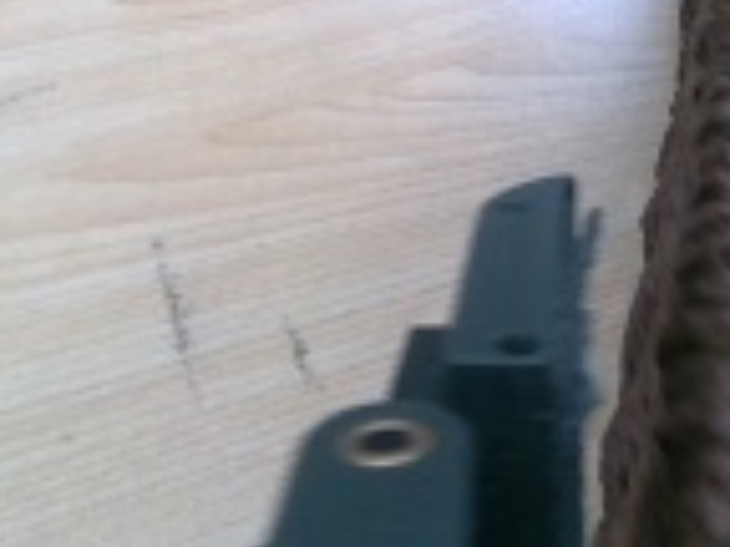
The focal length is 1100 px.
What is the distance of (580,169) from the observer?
25.2 centimetres

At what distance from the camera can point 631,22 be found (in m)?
0.28

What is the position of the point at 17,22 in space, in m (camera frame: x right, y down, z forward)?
(-0.084, -0.063, 0.290)

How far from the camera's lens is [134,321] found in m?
0.23

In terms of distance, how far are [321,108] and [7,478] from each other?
0.348 ft

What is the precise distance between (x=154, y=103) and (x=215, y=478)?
10.0 centimetres

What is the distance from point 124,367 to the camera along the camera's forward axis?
8.99 inches

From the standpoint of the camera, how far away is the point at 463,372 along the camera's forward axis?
0.08 m

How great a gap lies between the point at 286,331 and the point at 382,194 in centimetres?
4.0

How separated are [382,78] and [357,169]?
3.0 centimetres

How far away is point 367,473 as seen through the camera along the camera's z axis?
0.07m

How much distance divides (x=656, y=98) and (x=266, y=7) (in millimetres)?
104

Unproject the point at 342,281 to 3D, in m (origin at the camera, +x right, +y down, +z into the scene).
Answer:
(-0.004, 0.001, 0.237)

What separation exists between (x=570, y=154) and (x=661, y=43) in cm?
4.7

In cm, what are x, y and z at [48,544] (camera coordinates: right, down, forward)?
(-5.3, 4.7, 20.8)

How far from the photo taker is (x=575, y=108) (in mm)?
263

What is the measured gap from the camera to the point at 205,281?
24.0 cm

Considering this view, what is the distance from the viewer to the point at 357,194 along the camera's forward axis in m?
0.25
